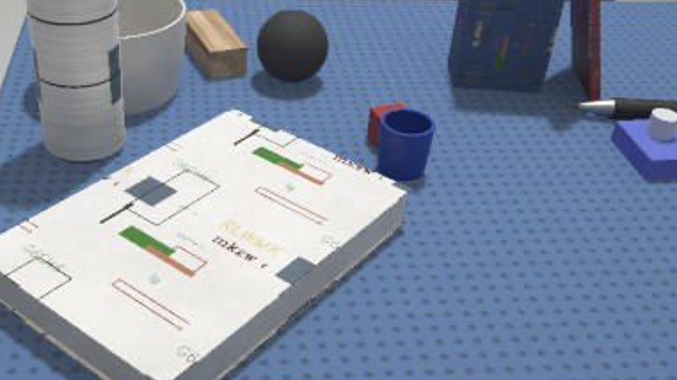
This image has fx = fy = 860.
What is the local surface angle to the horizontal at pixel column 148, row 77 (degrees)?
about 84 degrees
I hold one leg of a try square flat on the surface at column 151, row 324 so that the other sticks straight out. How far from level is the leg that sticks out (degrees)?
about 90 degrees
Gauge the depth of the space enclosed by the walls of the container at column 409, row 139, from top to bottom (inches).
about 1.3 inches
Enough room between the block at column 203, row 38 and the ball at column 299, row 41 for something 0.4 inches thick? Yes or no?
no
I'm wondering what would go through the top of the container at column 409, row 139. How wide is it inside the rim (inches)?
about 1.2 inches
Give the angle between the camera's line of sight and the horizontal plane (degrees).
about 34 degrees
